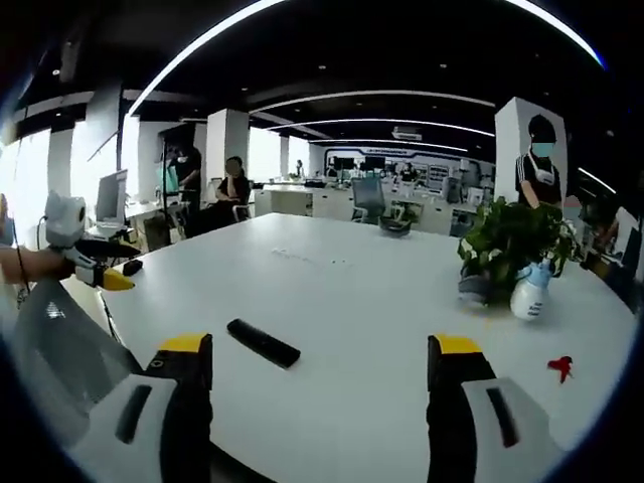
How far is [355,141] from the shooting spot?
563.3cm

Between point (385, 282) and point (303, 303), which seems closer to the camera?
point (303, 303)

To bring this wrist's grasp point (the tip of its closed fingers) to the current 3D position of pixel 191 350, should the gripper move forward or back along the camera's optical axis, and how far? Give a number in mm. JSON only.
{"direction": "back", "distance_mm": 53}

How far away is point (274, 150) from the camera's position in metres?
5.57

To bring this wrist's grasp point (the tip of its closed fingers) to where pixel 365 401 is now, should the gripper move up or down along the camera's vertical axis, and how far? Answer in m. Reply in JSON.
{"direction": "down", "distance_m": 0.162}

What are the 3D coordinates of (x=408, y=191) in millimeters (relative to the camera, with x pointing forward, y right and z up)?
(2986, 1347, 754)

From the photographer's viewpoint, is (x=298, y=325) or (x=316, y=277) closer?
(x=298, y=325)

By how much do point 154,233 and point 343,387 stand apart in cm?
282.5

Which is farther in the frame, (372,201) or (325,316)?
(372,201)

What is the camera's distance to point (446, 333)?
33.4 cm

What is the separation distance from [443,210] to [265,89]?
3.69 metres

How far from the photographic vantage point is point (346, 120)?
15.800 feet

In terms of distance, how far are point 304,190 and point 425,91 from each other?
282.9cm

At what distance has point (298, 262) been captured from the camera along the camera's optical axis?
26.27 inches

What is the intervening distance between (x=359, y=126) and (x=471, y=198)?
3.89 m

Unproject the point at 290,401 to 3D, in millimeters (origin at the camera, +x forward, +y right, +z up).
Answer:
(220, -40, -216)

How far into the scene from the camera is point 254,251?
74.9 centimetres

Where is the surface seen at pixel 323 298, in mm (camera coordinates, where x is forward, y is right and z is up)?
(474, 8, -132)

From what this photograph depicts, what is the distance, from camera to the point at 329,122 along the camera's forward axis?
5.06m

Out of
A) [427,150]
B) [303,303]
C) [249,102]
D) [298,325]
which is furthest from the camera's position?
[427,150]

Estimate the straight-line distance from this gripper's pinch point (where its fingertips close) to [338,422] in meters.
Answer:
0.18

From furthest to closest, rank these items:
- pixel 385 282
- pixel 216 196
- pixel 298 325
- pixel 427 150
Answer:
pixel 427 150, pixel 216 196, pixel 385 282, pixel 298 325

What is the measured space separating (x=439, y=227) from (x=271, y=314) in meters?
2.60

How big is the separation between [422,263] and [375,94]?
3947 millimetres

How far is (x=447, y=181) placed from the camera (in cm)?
285.2

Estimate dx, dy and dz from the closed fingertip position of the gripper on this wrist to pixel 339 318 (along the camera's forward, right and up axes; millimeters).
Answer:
(277, 28, -101)

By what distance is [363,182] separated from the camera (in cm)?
248.0
